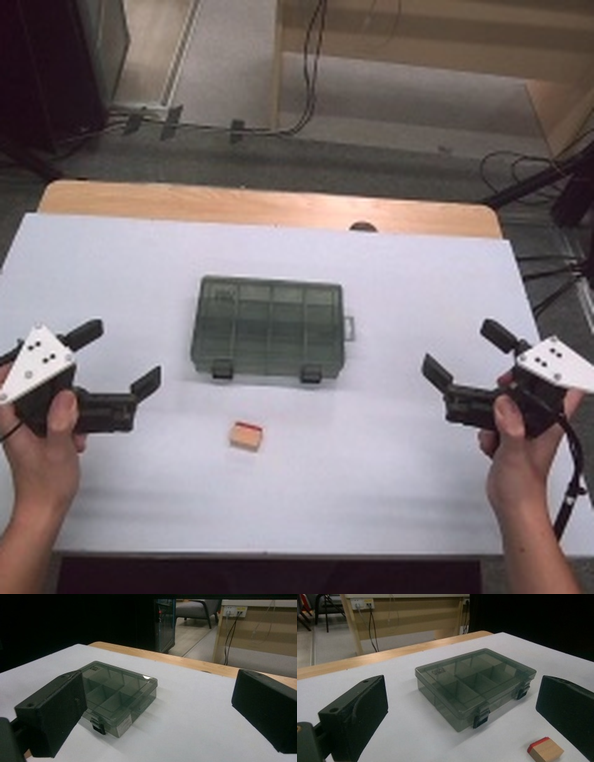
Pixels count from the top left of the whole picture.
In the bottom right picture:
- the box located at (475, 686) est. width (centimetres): 21.0
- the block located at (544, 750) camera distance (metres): 0.192
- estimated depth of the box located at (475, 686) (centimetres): 25.1
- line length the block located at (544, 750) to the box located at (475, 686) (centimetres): 12.5
